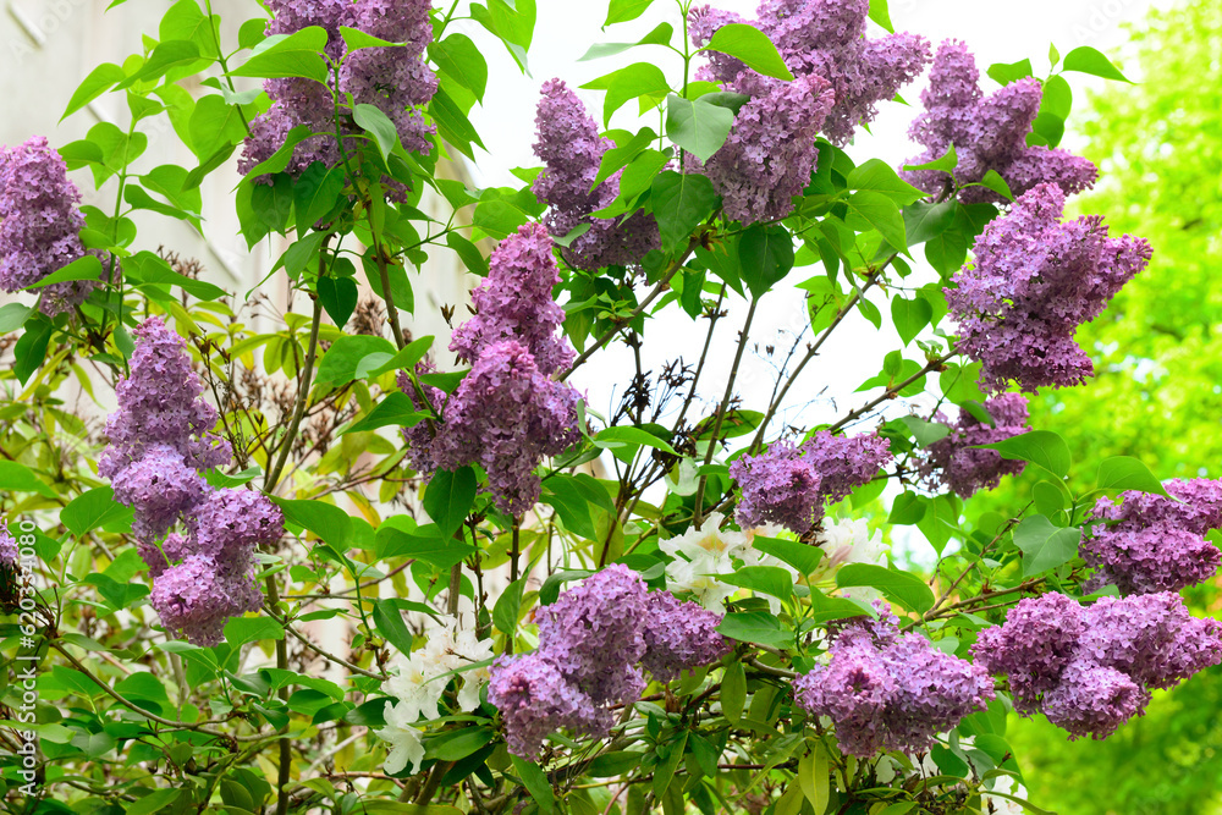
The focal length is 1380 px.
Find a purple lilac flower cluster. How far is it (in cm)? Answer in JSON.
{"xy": [181, 491], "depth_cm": 88.8}
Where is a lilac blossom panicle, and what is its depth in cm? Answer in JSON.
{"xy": [598, 657], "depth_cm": 80.3}
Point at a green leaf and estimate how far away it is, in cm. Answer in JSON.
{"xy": [1036, 450], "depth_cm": 98.0}
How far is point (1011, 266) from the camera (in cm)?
98.7
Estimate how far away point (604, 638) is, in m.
0.80
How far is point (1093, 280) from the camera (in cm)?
98.0
